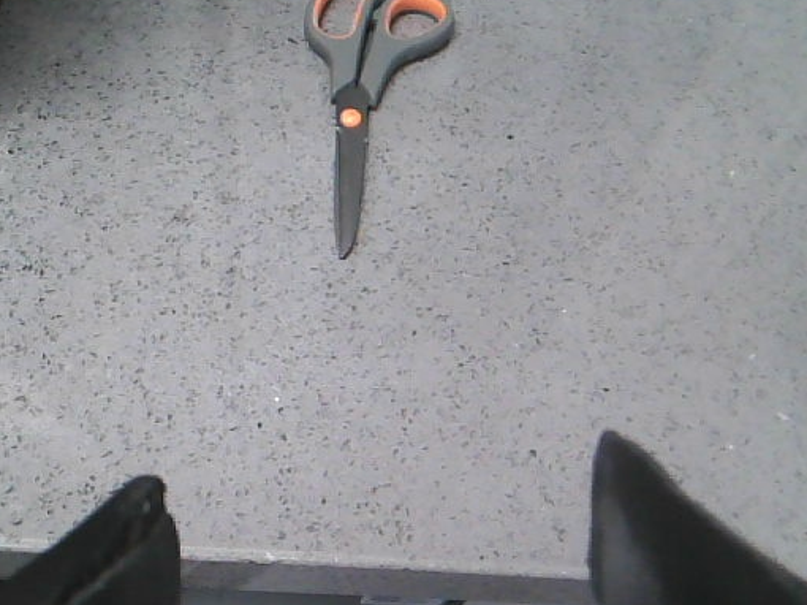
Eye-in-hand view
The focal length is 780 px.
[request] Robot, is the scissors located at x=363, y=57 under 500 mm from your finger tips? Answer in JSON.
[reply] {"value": true}
